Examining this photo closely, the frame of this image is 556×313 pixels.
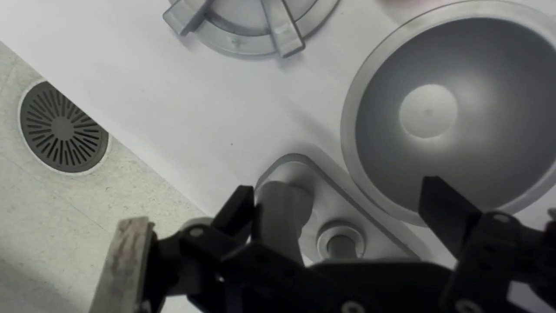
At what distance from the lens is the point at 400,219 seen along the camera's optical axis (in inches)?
10.56

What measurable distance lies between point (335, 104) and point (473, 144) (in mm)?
117

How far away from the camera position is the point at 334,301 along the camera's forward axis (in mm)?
71

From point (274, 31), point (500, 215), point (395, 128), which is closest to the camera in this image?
point (500, 215)

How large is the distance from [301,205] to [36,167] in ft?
2.94

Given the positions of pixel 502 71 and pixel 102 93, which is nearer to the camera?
pixel 502 71

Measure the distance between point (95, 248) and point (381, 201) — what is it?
0.90 metres

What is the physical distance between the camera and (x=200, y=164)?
0.28m

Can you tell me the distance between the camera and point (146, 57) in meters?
0.26

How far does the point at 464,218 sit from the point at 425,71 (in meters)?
0.16

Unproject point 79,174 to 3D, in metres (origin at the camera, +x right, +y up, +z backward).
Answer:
(-0.523, -0.045, -0.838)

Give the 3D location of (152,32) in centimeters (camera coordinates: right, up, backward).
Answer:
(-10.0, 9.9, -25.4)

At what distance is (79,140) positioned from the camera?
802 mm

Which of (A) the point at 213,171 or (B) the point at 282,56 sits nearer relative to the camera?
(B) the point at 282,56

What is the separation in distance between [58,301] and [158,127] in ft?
3.27

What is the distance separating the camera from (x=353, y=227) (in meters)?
0.25

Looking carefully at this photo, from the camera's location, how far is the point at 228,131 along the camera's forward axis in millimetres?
271

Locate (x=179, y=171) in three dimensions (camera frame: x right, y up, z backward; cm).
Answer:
(-8.9, -1.2, -28.7)

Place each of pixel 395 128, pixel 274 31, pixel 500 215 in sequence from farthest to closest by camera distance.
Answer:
pixel 395 128, pixel 274 31, pixel 500 215

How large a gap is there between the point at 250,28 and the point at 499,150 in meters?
0.22

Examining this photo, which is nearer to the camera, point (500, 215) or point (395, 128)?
point (500, 215)

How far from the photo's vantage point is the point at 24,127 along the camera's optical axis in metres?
0.81

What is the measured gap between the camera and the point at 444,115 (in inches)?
10.24
